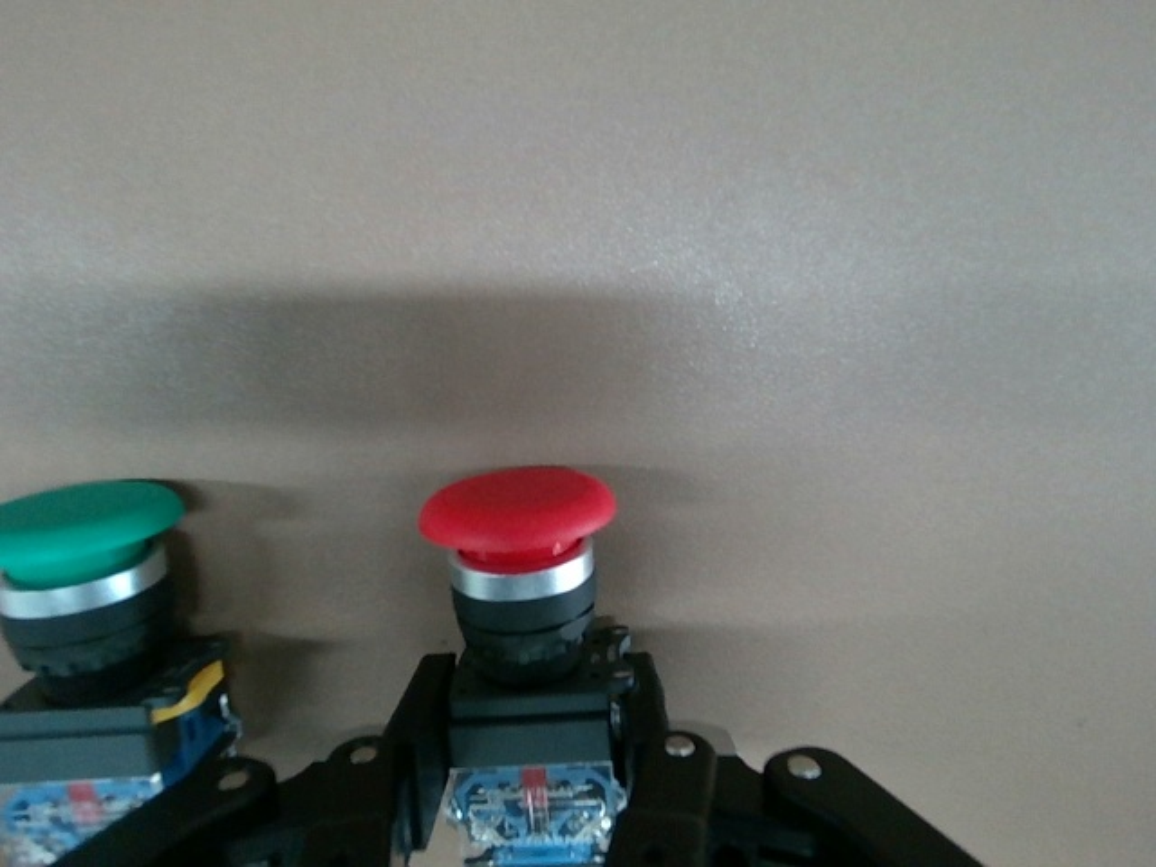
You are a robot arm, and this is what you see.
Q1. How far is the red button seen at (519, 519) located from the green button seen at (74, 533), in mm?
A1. 85 millimetres

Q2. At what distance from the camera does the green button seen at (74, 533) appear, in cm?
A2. 13.3 centimetres

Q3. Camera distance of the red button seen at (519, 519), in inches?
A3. 5.3 inches

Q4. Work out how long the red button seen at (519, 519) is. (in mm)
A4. 39 millimetres

